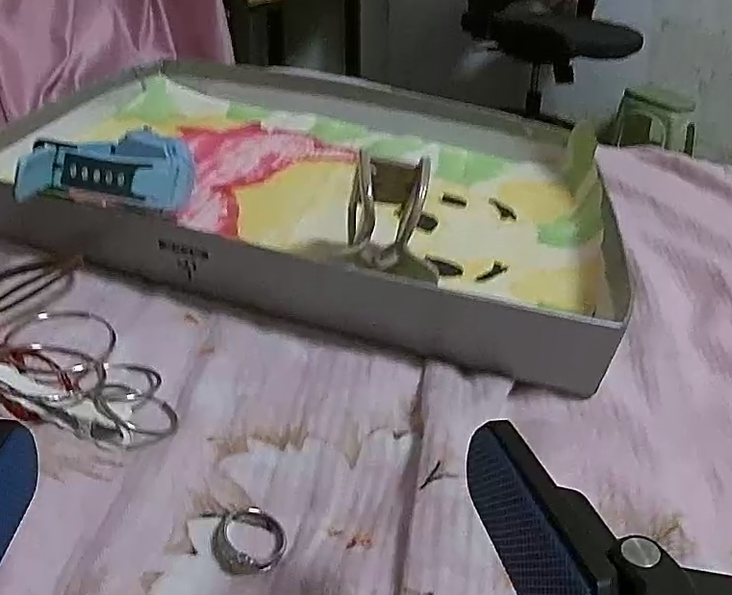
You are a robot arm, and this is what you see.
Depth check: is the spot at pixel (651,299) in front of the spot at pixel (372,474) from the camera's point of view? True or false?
false
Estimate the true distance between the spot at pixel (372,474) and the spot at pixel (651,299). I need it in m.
roughly 0.193m
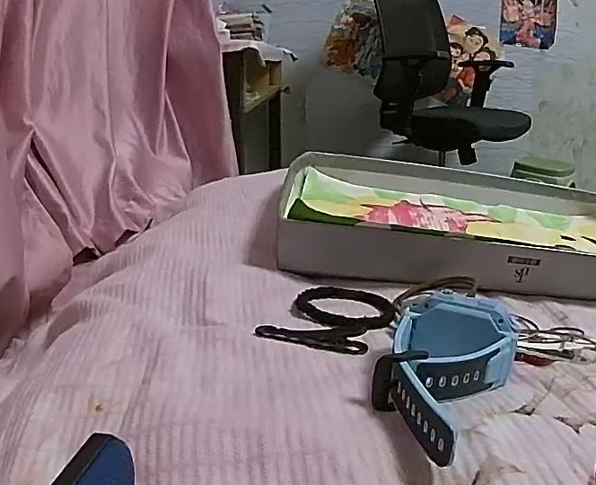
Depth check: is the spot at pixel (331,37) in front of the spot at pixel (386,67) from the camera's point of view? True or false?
false
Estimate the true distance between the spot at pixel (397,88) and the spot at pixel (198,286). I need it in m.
roughly 1.609m
